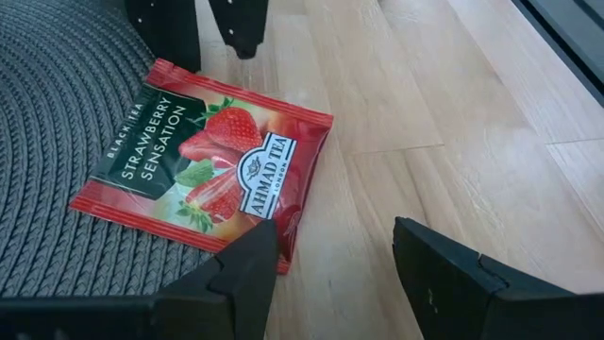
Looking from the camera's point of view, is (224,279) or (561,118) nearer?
(224,279)

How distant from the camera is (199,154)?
0.409 feet

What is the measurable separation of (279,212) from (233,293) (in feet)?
0.195

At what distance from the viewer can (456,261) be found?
0.072m

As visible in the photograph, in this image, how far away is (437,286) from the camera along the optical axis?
0.077 metres

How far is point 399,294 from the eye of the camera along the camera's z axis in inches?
4.69

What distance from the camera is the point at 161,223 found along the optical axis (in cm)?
11.6

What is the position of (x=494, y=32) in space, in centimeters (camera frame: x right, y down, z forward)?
(11.5, -8.5, 18.2)

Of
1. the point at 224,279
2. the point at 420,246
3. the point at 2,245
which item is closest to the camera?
the point at 224,279

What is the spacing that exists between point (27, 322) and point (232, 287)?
0.104 ft

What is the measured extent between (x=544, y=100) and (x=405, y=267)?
0.443ft

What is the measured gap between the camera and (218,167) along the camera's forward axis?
123 mm

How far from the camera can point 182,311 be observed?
0.136ft

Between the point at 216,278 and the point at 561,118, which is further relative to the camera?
the point at 561,118

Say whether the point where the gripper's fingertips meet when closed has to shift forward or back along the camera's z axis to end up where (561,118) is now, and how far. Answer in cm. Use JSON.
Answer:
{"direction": "forward", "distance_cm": 4.7}

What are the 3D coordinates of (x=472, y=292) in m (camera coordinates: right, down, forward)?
(0.035, 0.025, 0.064)

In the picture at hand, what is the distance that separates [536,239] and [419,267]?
79 millimetres

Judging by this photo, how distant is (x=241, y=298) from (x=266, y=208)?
56 mm

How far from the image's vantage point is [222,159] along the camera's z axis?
12.4cm

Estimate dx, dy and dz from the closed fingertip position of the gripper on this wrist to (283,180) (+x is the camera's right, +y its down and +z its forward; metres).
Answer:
(-0.019, -0.016, 0.015)

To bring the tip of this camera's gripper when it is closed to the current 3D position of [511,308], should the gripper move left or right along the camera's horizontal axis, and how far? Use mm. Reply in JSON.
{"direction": "right", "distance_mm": 27}

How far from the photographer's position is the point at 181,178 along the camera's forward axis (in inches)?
4.79

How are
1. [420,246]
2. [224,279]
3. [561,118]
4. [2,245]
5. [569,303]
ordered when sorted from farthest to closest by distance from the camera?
[561,118] → [2,245] → [420,246] → [224,279] → [569,303]

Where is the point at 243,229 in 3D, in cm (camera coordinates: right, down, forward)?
(-2.3, 2.1, 11.5)

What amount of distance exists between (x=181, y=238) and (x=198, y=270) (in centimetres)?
5.1

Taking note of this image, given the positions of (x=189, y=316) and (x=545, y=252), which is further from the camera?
(x=545, y=252)

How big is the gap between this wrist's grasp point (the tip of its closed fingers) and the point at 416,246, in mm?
31
